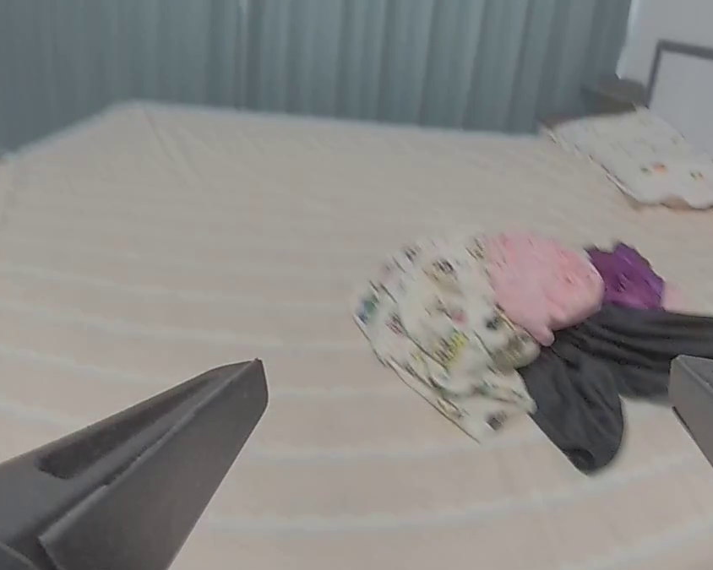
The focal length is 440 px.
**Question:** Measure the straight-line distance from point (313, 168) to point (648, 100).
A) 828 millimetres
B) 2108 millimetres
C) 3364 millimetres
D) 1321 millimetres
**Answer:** D)

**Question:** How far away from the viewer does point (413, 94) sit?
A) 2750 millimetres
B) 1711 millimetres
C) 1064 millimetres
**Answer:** B)

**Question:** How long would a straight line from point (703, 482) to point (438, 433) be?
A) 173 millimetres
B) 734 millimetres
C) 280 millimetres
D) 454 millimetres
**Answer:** C)

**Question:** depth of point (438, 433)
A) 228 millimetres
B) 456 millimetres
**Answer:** B)

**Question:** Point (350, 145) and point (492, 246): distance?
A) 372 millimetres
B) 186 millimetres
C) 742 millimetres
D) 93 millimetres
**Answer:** C)

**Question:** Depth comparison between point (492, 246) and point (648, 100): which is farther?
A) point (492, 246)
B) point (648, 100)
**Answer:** B)

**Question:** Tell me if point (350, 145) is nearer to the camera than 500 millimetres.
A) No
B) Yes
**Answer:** A)

